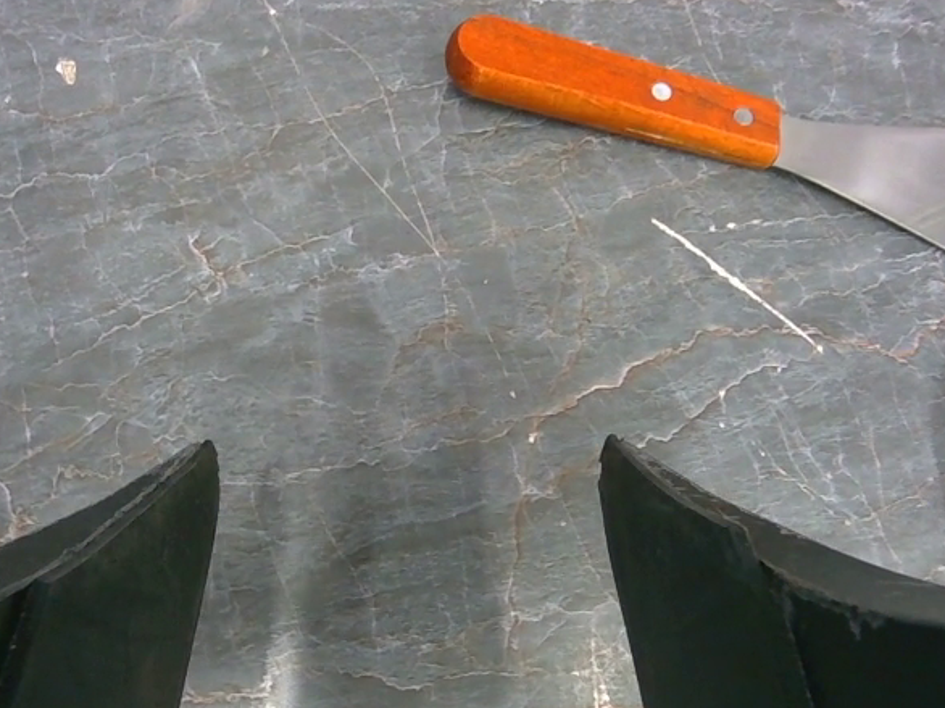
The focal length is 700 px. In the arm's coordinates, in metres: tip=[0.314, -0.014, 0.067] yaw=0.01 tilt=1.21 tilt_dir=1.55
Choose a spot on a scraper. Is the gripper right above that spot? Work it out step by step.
Scraper: at (631, 99)
Spot straight below the gripper: (400, 500)
Error right in the picture: about 0.072 m
Error up in the picture: about 0.126 m
Picture right, in the arm's axes = (cos(yaw), sin(yaw)) = (cos(0.01), sin(0.01)) = (1.000, 0.010)
Picture up, in the arm's axes = (-sin(yaw), cos(yaw)) = (-0.010, 1.000)
Move = error right * picture right + error up * picture up = 0.072 * (1.000, 0.010) + 0.126 * (-0.010, 1.000) = (0.071, 0.127) m
Target = tip + move = (0.314, -0.014) + (0.071, 0.127) = (0.385, 0.113) m
Distance to move = sqrt(0.071^2 + 0.127^2) = 0.145 m
Lined up (within 0.02 m)? 0.145 >= 0.02, so no
